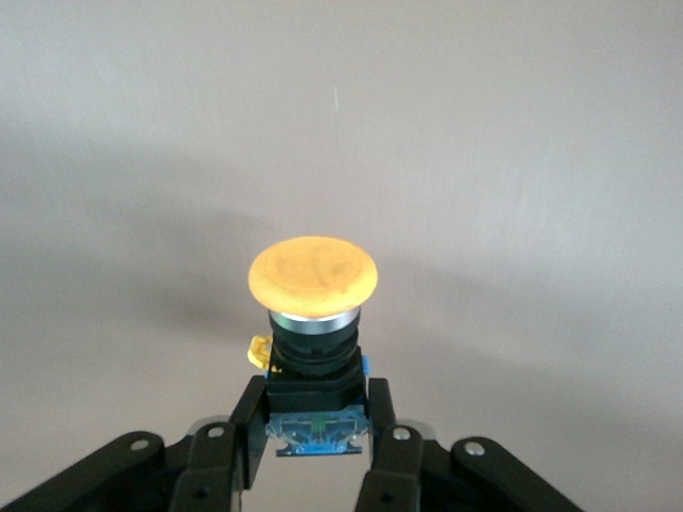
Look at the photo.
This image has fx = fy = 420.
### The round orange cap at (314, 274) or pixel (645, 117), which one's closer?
The round orange cap at (314, 274), by the look of it.

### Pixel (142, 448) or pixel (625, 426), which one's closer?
Pixel (142, 448), by the look of it.

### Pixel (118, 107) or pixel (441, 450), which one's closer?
Pixel (441, 450), by the look of it.

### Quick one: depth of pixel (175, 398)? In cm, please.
It's 26.8 cm away.

